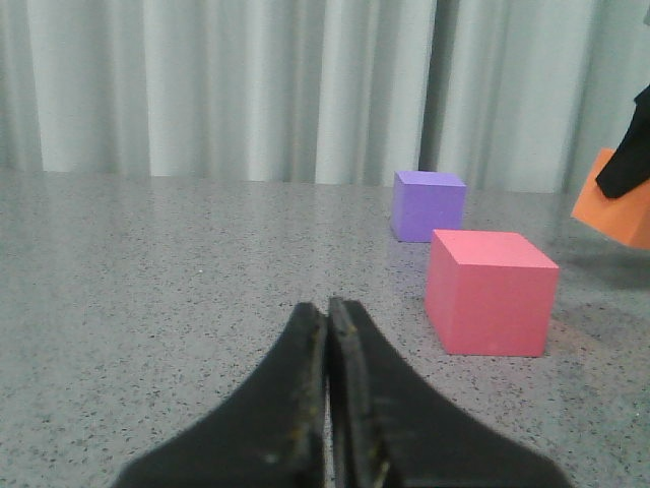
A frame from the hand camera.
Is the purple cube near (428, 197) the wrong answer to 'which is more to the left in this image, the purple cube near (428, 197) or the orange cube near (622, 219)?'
No.
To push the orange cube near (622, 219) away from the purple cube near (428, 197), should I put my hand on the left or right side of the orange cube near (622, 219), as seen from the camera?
Left.
